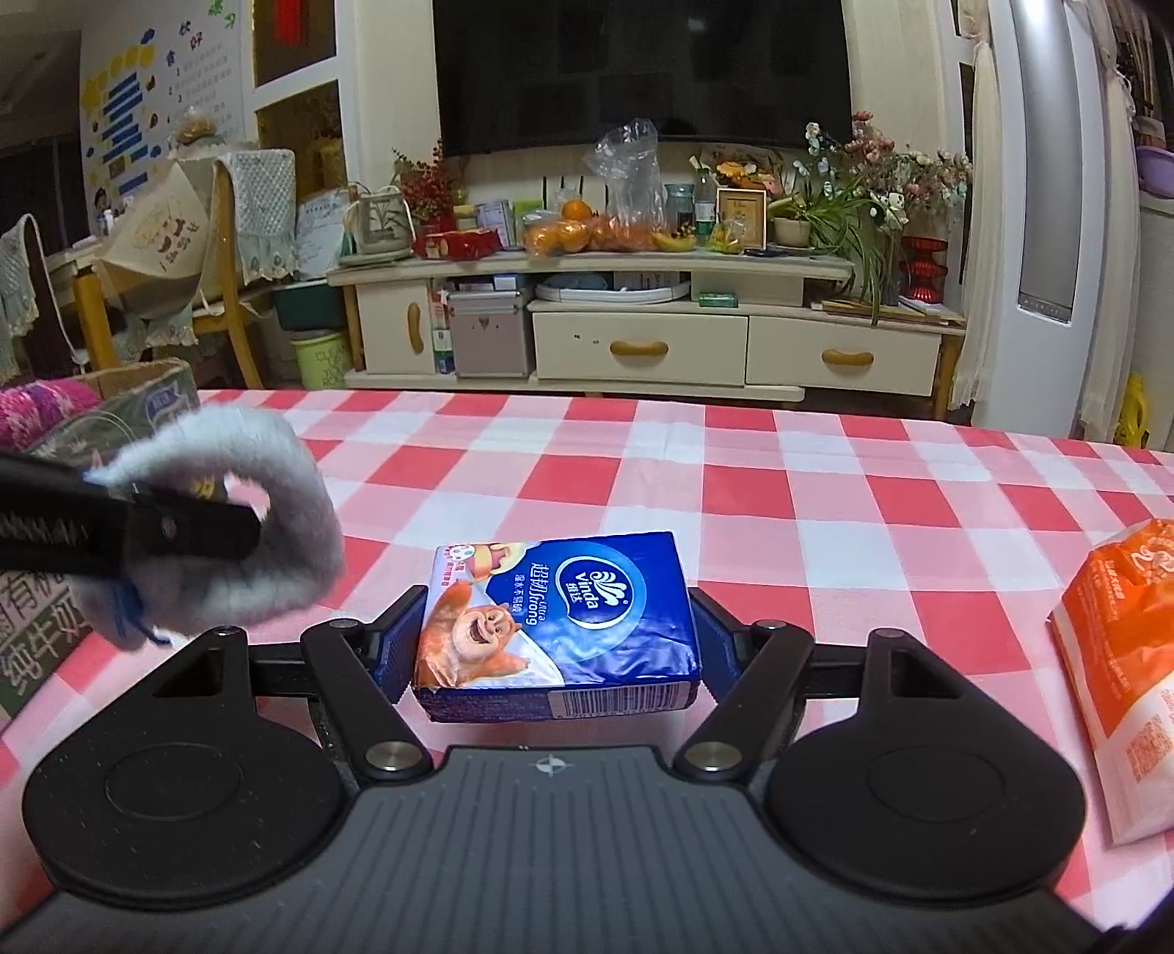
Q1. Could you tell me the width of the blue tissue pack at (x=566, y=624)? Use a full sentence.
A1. To grasp the blue tissue pack at (x=566, y=624), the gripper must open about 2.4 inches.

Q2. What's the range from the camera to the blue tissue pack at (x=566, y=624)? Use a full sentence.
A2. The camera's distance to the blue tissue pack at (x=566, y=624) comes out to 4.6 inches.

